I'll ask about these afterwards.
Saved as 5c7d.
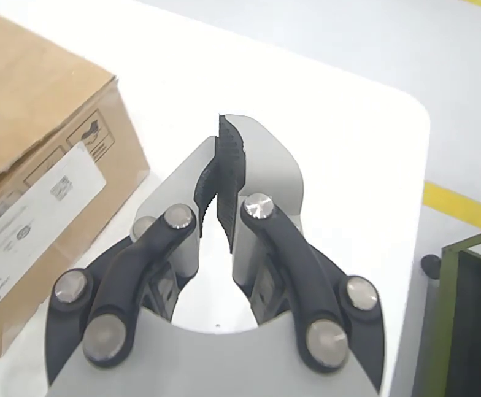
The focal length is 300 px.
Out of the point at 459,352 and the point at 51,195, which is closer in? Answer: The point at 51,195
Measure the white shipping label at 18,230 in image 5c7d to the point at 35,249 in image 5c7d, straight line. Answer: 37 mm
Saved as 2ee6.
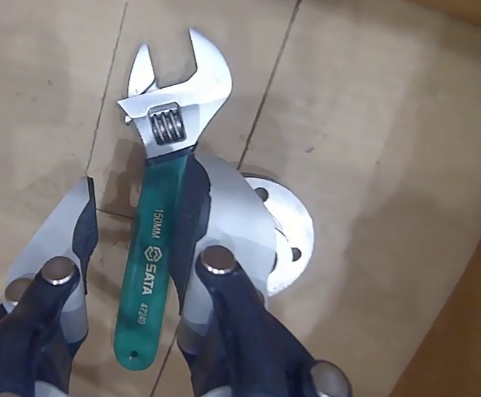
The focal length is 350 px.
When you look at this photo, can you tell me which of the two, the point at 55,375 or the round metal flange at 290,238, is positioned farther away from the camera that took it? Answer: The round metal flange at 290,238
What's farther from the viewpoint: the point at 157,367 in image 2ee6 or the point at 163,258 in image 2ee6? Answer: The point at 157,367 in image 2ee6
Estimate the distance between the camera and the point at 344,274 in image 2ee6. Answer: 174 mm
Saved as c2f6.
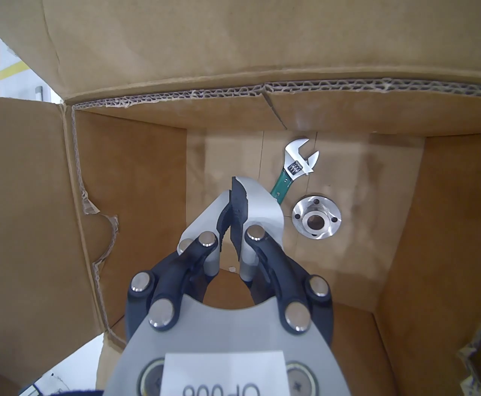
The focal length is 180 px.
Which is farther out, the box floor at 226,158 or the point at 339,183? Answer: The box floor at 226,158
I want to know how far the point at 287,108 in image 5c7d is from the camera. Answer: 408 mm
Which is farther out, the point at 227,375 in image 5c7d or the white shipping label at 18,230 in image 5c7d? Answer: The white shipping label at 18,230 in image 5c7d
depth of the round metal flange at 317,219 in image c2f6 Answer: 215 mm
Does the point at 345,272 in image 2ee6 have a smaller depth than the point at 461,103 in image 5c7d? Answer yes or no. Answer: Yes
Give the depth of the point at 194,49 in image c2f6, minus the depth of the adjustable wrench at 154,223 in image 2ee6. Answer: -61 mm
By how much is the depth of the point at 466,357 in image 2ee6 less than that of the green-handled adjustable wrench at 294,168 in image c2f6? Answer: 59 mm
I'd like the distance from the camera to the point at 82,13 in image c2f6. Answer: 67 mm
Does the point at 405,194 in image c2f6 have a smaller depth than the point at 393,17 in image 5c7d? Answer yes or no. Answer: Yes
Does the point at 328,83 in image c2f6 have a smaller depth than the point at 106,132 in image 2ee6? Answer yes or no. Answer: Yes
